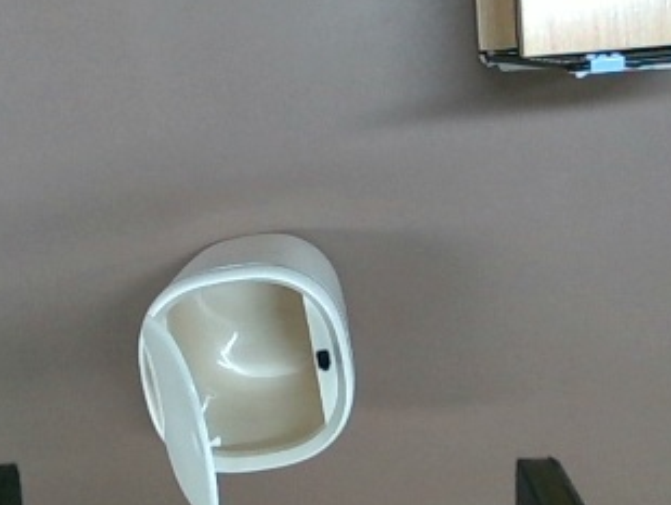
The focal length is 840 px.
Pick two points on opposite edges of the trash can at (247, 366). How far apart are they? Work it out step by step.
Physical span ~ 14.4 cm
Edge pixels: (183, 269), (309, 458)
Apparent span = sqrt((309 - 183)**2 + (458 - 269)**2) = 227 px
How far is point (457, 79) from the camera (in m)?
0.630
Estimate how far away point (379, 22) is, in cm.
62.5
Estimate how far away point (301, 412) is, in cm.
57.7
